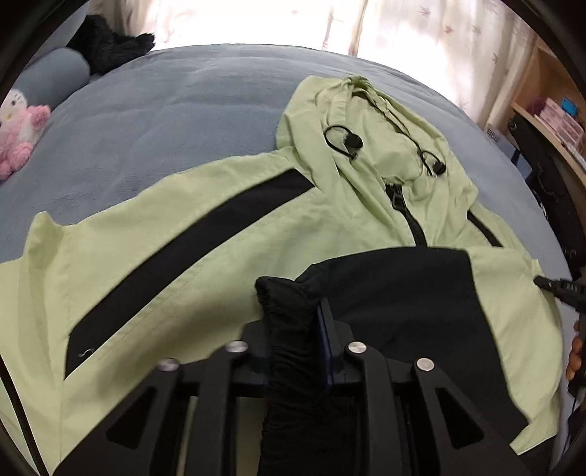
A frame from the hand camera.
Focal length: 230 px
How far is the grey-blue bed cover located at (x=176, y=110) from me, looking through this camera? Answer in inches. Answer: 8.2 in
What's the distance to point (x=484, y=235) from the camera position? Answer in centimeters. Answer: 17.3 cm
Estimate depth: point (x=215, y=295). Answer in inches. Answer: 4.0 in
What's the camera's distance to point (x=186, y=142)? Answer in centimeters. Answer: 17.6 cm
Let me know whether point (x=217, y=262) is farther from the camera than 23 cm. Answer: No
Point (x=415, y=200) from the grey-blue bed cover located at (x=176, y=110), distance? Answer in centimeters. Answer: 27.8 cm
